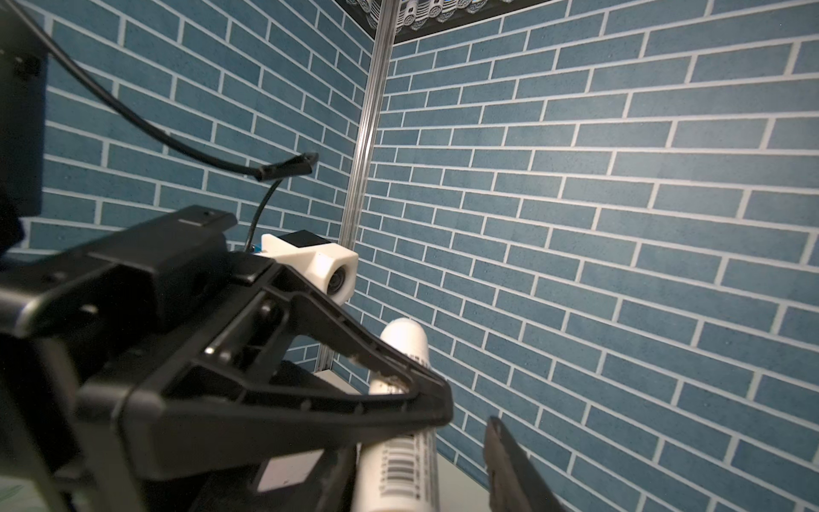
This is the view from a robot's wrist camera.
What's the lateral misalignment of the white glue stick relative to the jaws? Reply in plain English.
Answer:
For the white glue stick: 0.5 centimeters to the left.
